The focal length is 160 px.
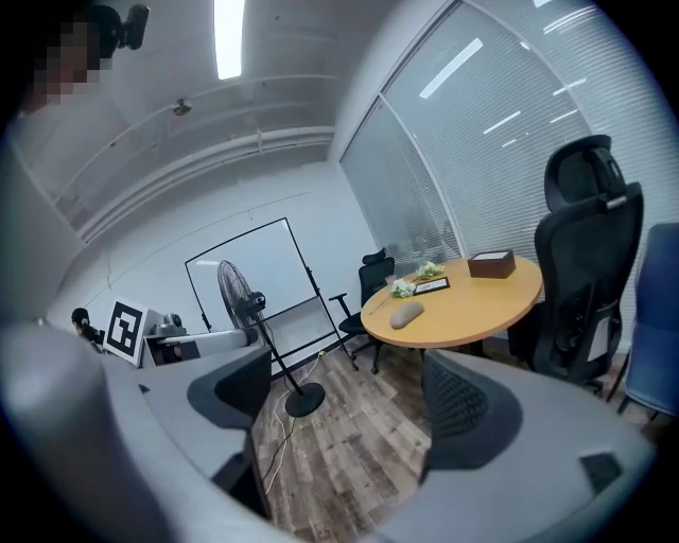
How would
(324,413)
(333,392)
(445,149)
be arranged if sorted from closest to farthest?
(445,149) < (324,413) < (333,392)

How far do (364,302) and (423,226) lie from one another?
1.053 metres

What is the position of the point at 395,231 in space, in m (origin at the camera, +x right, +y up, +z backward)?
(0.577, 0.458, -1.700)

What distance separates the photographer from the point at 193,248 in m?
1.559

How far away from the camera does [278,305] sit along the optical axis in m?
1.540

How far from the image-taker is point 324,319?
1.974m

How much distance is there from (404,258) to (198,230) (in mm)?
2542

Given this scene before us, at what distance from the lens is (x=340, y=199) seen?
211.8cm

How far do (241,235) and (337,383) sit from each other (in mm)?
1748

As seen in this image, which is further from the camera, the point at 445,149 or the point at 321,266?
the point at 321,266

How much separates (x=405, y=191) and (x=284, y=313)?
73.09 inches

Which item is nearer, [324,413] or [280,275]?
[324,413]

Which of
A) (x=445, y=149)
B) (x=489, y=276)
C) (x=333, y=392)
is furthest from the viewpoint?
(x=333, y=392)

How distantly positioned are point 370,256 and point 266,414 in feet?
6.821

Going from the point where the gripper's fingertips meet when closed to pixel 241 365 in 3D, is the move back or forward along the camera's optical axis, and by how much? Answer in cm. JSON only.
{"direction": "back", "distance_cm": 5.2}

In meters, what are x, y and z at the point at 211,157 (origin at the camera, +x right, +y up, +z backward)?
(-1.474, 1.299, -1.263)

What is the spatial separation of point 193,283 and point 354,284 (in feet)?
6.157

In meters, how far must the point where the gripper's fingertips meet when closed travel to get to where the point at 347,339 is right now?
2.157

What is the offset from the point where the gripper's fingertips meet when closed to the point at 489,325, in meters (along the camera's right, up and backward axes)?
(0.437, -0.100, -0.255)

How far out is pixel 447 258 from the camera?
125.1cm

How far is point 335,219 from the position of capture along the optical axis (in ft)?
6.834

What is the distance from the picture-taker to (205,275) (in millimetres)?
1345

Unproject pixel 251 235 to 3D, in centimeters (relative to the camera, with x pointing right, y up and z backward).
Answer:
(-91.8, 37.4, -147.1)

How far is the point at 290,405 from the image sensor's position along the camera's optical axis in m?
1.194

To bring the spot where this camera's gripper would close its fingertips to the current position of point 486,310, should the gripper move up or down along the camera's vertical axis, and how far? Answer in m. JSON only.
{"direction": "down", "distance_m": 0.072}

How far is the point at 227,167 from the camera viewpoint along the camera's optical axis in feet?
5.596

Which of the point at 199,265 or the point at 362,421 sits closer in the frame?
the point at 362,421
